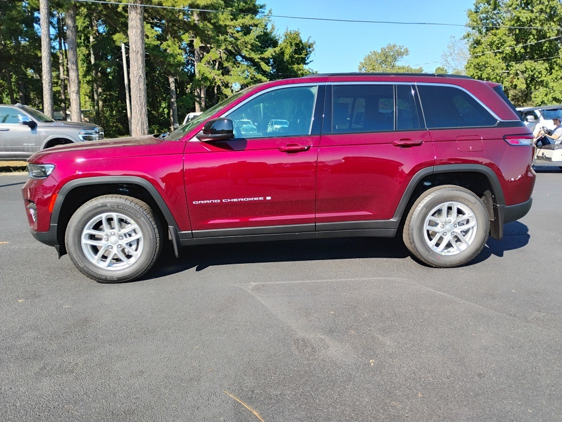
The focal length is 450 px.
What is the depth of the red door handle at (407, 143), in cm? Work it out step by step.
Edges: (392, 143), (422, 143)
Actual size ≈ 26.3 cm
Size in the image = 422 − 392 = 30 px
Depth = focal length × actual size / size in the image = 450 × 26.3 / 30 = 394.5 cm
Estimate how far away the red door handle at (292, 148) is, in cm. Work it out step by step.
Edges: (278, 148), (309, 148)
Actual size ≈ 26.6 cm
Size in the image = 309 − 278 = 31 px
Depth = focal length × actual size / size in the image = 450 × 26.6 / 31 = 386.1 cm
